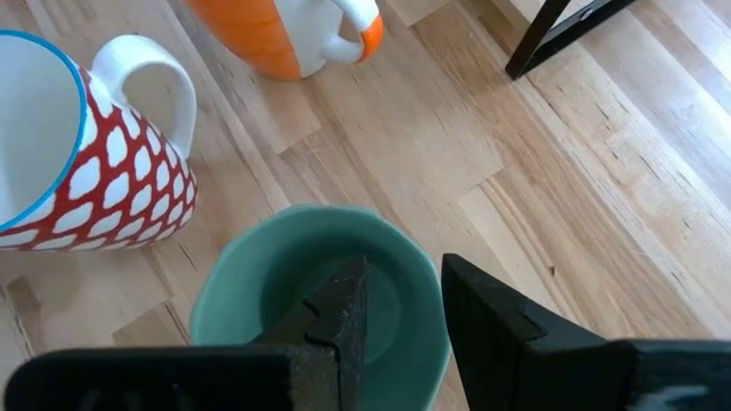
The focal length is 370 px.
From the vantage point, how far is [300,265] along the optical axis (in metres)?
0.194

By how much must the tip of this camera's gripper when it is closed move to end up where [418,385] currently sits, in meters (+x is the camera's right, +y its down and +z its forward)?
(0.006, 0.045, 0.022)

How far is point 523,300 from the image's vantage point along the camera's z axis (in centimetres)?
7.5

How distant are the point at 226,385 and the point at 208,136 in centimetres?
23.9

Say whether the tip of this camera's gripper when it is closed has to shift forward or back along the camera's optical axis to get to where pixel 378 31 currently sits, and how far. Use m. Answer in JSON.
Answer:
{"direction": "forward", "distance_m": 0.069}

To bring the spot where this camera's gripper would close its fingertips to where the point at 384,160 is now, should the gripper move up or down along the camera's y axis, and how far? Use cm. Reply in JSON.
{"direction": "up", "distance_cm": 4.8}

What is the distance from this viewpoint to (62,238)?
0.149 metres

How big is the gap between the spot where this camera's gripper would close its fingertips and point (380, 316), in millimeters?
108

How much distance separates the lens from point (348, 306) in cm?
7.2

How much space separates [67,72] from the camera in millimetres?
142

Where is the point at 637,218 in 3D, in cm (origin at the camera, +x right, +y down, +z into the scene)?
(16.2, 0.7, 22.5)

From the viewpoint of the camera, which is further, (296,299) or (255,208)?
(255,208)

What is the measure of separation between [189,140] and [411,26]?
16.6 centimetres

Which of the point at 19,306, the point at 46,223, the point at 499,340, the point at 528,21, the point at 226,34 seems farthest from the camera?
the point at 19,306

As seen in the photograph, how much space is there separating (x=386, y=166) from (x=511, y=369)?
7.18 inches

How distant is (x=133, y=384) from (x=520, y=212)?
22.4cm

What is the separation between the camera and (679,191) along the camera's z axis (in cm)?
22.7

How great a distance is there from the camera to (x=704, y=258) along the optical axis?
0.717 ft

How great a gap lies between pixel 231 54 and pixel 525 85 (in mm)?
203

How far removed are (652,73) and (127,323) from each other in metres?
0.372

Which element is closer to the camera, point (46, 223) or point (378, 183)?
point (46, 223)

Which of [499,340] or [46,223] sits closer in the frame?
[499,340]

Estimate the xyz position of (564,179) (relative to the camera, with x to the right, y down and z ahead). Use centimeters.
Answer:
(12.0, -1.7, 23.1)

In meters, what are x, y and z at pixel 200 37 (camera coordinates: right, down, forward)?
(-0.123, -0.121, 0.262)

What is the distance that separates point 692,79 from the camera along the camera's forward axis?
0.242 m

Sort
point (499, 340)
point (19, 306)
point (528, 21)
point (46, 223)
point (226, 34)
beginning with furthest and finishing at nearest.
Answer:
1. point (19, 306)
2. point (528, 21)
3. point (226, 34)
4. point (46, 223)
5. point (499, 340)

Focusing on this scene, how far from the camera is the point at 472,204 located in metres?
0.230
